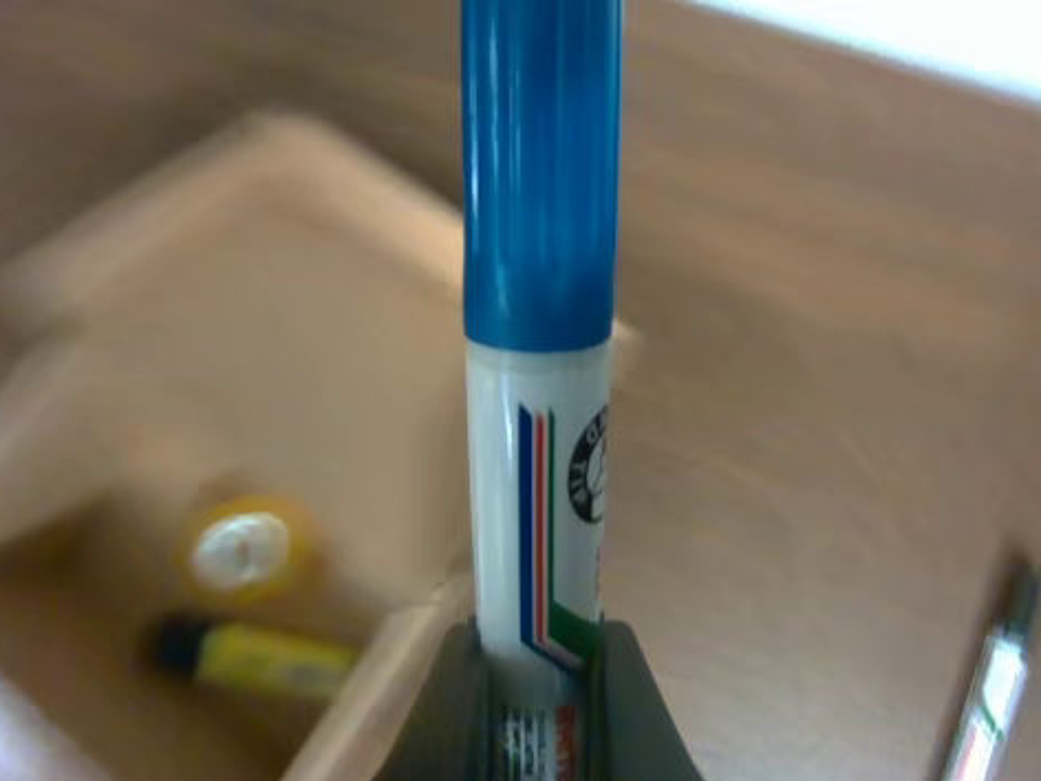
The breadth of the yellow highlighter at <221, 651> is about 0.031 m.
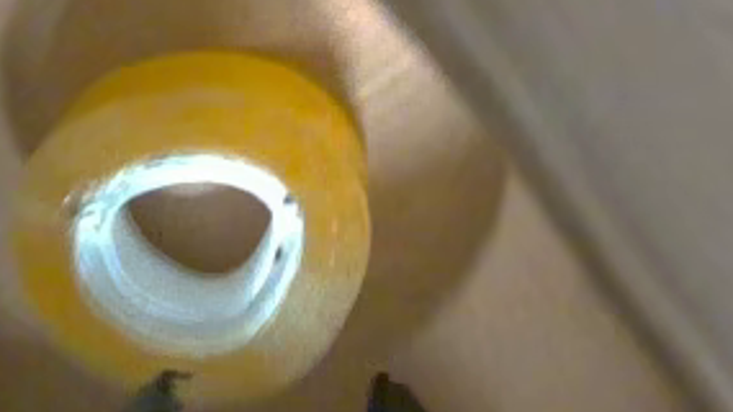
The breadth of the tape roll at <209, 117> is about 0.055 m.
